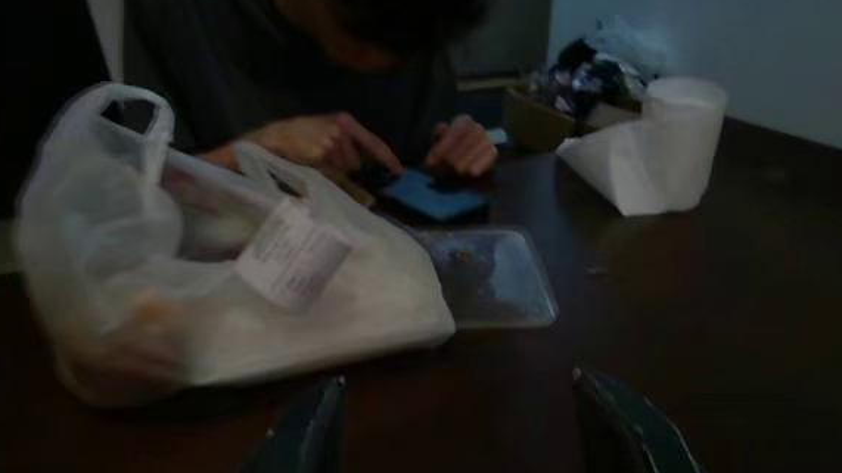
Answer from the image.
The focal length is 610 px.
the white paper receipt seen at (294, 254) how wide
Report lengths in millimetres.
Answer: Approximately 52 millimetres.
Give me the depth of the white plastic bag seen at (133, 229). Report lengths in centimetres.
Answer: Somewhere near 38.4 centimetres.
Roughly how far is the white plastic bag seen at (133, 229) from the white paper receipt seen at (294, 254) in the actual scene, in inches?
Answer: Looks like 4.5 inches.
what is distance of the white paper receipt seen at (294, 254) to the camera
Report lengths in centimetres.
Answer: 35.5 centimetres from the camera.
